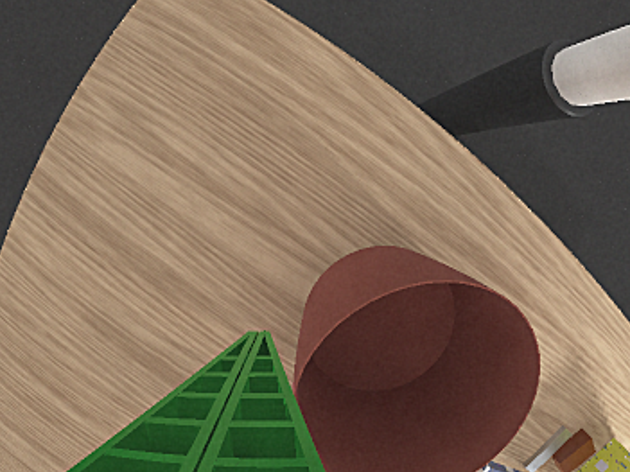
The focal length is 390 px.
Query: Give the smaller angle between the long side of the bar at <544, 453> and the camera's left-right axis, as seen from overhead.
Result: Roughly 49°
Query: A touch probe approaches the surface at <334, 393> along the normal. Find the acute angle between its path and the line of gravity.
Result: Roughly 85°
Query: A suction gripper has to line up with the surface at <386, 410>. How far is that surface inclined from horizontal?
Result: Roughly 85°
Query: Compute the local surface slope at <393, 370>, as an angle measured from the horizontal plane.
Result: Roughly 0°
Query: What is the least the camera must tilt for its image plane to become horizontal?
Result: Roughly 10°
